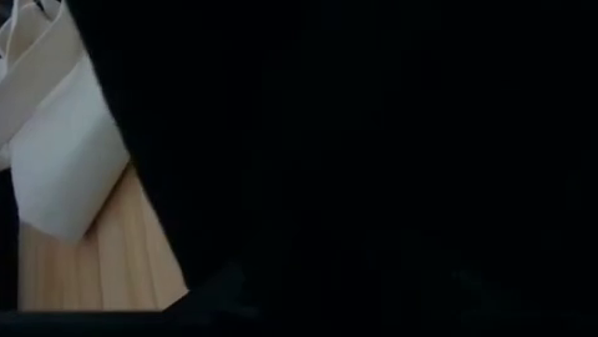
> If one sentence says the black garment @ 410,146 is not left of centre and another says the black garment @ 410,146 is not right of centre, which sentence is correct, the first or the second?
the first
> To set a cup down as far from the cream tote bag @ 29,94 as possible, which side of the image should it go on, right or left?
right
